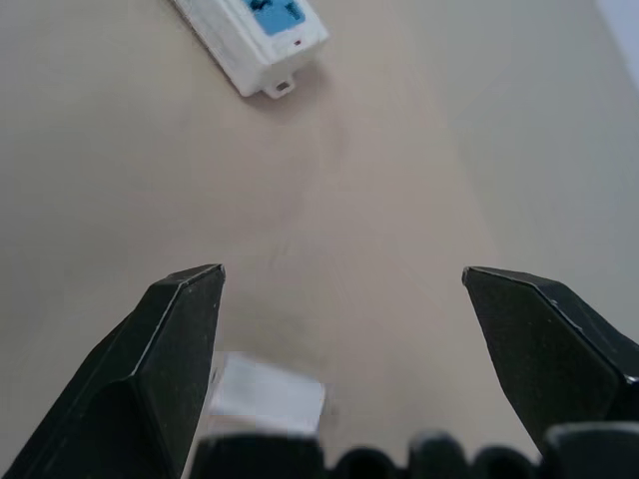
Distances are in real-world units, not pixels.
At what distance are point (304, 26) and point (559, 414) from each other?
193 millimetres

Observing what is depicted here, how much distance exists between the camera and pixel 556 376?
0.222 ft

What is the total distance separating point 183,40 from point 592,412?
0.214 m

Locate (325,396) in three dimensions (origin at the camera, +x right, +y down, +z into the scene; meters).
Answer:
(0.005, 0.070, 0.173)

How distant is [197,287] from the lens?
0.275 feet

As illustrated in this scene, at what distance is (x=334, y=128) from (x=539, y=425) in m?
0.185

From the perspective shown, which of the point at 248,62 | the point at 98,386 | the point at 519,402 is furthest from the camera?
the point at 248,62

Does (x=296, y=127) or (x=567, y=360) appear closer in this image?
(x=567, y=360)

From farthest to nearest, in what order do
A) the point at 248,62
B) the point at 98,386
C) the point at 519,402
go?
the point at 248,62
the point at 519,402
the point at 98,386

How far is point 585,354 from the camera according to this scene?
0.203ft

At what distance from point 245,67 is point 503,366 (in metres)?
0.168

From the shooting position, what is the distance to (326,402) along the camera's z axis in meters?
0.172

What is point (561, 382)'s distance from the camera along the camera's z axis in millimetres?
67

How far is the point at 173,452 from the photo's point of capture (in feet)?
0.222

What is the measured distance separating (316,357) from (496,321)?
10.5 centimetres

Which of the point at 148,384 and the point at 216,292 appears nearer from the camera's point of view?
the point at 148,384

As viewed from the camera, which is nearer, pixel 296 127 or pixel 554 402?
pixel 554 402

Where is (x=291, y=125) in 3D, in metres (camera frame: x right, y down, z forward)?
(-0.013, -0.062, 0.216)

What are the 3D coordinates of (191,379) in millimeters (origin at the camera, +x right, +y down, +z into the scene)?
(-24, 28, 78)

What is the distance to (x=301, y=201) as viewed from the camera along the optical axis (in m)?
0.207

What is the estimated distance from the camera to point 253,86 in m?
0.195

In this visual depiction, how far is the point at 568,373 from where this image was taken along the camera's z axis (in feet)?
0.213

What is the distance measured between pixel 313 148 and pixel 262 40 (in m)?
0.061
